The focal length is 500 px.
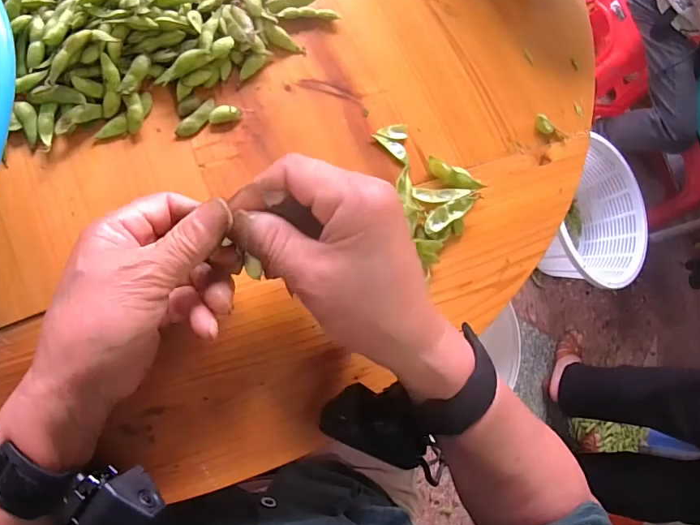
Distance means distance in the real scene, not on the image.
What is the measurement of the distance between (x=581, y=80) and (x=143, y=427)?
51.1cm

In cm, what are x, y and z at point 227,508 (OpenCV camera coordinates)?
(-8.3, 18.2, 33.0)

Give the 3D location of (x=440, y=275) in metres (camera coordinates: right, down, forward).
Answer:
(0.065, 0.009, 0.350)

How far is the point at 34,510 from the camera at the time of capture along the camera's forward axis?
0.182m

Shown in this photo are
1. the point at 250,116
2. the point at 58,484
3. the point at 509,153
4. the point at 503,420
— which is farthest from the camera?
the point at 509,153

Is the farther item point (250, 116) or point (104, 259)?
point (250, 116)

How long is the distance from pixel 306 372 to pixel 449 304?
0.113 metres

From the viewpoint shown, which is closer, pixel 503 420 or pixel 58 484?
pixel 58 484

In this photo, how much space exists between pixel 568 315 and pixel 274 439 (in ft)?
4.306

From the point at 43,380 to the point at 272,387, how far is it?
0.477 ft

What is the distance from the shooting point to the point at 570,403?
1232 millimetres

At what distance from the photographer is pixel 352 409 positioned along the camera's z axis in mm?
270

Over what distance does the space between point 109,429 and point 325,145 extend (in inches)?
9.09

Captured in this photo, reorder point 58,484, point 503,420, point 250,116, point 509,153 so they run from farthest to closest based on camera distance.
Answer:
point 509,153, point 250,116, point 503,420, point 58,484

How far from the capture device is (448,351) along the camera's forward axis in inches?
9.79

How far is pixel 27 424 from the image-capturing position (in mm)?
184

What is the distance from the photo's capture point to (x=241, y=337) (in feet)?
0.969

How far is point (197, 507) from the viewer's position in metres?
0.328

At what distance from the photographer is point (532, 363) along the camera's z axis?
51.64 inches

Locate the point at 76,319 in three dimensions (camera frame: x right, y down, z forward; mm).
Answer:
(-119, 25, 195)

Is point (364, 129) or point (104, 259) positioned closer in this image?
point (104, 259)

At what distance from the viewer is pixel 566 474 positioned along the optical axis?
281 millimetres

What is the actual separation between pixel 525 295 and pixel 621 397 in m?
0.394
